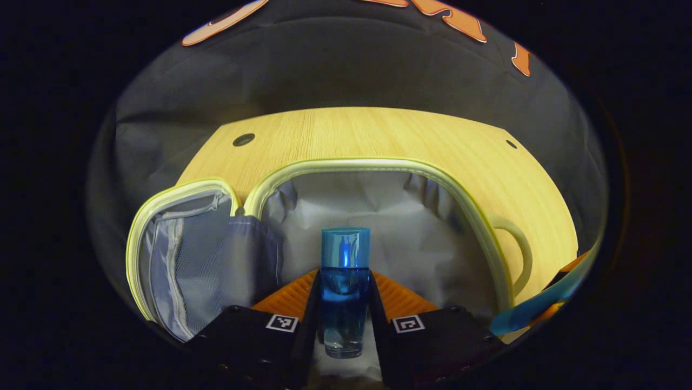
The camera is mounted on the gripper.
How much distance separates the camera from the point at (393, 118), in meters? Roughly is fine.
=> 0.42
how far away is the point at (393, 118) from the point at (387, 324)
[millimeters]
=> 490
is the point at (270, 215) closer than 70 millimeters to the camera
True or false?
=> false
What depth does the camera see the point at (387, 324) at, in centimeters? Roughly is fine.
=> 6
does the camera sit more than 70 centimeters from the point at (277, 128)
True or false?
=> false
